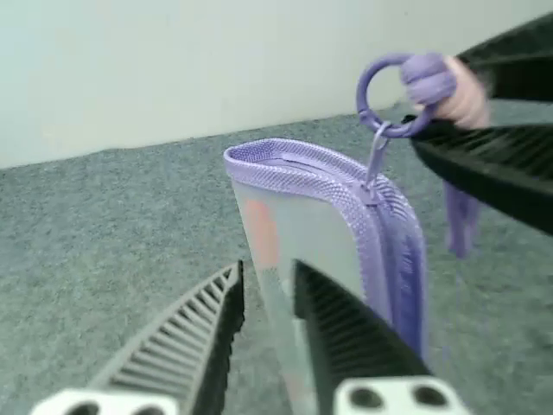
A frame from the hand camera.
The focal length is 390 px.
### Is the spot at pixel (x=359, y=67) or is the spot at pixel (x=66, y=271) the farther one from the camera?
Probably the spot at pixel (x=359, y=67).

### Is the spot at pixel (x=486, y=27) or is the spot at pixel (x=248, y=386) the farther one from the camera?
Probably the spot at pixel (x=486, y=27).

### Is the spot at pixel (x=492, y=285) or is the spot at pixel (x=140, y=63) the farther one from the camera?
Probably the spot at pixel (x=140, y=63).

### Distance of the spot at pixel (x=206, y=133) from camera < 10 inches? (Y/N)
N

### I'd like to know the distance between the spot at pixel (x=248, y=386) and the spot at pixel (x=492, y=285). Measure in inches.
Around 9.7 inches, point to point.

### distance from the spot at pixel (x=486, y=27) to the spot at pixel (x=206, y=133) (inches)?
~16.2 inches

